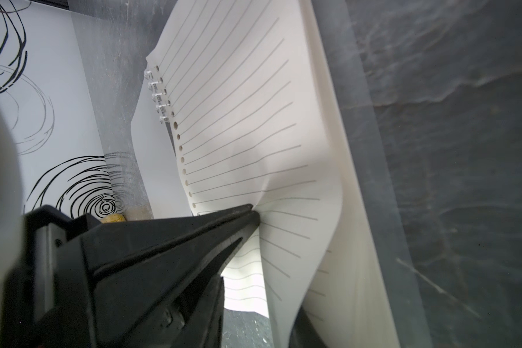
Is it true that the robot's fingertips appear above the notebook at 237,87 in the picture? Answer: no
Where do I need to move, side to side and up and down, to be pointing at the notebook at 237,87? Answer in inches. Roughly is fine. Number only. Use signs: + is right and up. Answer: (0, 3)
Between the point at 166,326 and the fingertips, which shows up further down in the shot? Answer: the point at 166,326
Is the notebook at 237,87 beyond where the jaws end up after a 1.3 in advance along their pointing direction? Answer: yes
